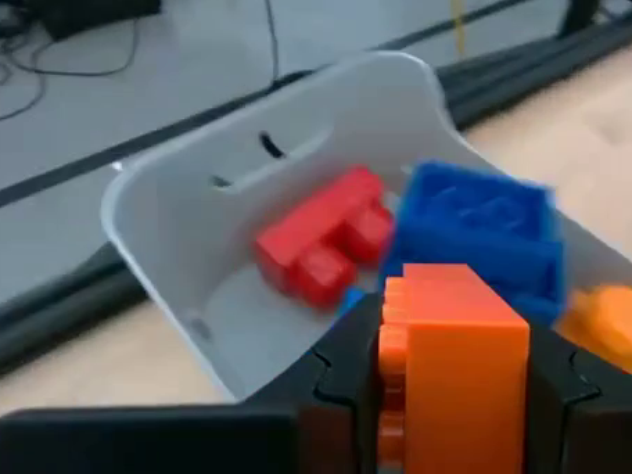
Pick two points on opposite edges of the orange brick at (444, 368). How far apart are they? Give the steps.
Actual span ~ 2.4 cm
Opposite edges: (379, 368), (527, 368)
Span in the image = 527 - 379 = 148 px
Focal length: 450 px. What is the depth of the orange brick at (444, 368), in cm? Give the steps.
Distance = focal length * actual span / span in the image = 450 * 2.4 / 148 = 7.3 cm
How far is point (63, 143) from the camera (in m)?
1.43
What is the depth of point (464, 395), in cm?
6.9
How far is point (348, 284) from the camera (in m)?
0.19
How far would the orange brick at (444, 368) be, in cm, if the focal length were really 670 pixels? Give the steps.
Distance = focal length * actual span / span in the image = 670 * 2.4 / 148 = 10.9 cm
